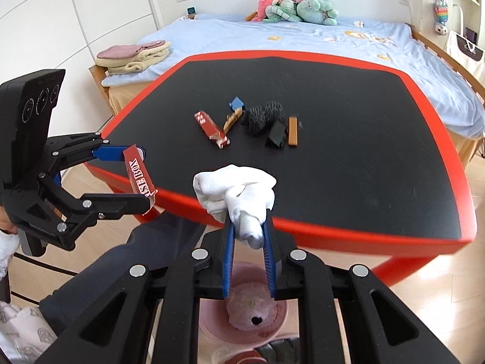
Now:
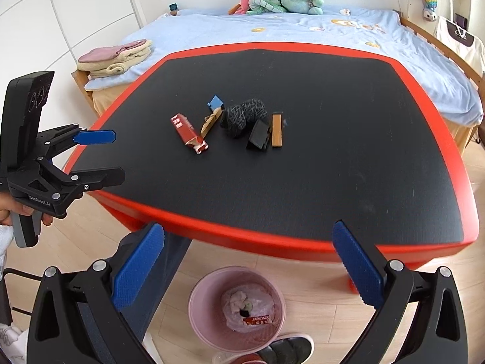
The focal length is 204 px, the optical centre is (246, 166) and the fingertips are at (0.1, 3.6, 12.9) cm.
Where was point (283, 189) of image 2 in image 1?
[298, 182]
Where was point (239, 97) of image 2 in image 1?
[258, 100]
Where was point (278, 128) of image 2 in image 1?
[294, 129]
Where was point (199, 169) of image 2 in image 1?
[221, 161]
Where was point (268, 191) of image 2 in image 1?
[285, 183]
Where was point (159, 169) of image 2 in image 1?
[183, 160]
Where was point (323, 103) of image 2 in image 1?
[335, 110]
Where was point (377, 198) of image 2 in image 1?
[381, 194]
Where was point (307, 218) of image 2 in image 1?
[319, 208]
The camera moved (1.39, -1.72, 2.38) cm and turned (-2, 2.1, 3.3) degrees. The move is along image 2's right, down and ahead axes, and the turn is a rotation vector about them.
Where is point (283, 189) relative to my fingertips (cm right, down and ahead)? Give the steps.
Match in image 1: (298, 182)
Lens distortion: small
Corrected for the turn = (298, 182) rotated by (2, -2.1, -3.3) degrees = (291, 172)
Shift in y = 172 - 189 = -17 px
Pixels from centre = 172 - 166 = 6 px
Depth = (focal length × move down - pixels from centre × move ahead) / shift = (204 × (-1.72) - 6 × 2.38) / (-17) = (-350.88 - 14.28) / (-17) = -365.16 / (-17) = 21.5 cm
Right of the camera = (x - centre x) × depth / focal length = (283 - 246) × 21.5 / 204 = 3.9 cm
Down from the camera = (y - centre y) × depth / focal length = (189 - 166) × 21.5 / 204 = 2.4 cm
From the fingertips = (right, down, depth) - fingertips = (3.9, 2.4, 21.5) - (0.1, 3.6, 12.9) = (3.8, -1.2, 8.6) cm
If I closed now, would that point be between the fingertips? no
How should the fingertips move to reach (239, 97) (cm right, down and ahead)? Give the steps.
Match in image 1: (258, 100)
Lens distortion: small
Corrected for the turn = (258, 100) rotated by (2, -2.1, -3.3) degrees = (247, 92)
Shift in x = 247 - 239 = 8 px, too small to triangulate
Depth by eye ≈ 33.0 cm
Right of the camera ≈ -1.1 cm
Down from the camera ≈ -11.5 cm
From the fingertips = (right, down, depth) - fingertips = (-1.1, -11.5, 33.0) - (0.1, 3.6, 12.9) = (-1.2, -15.1, 20.1) cm
If I closed now, would that point be between the fingertips? no
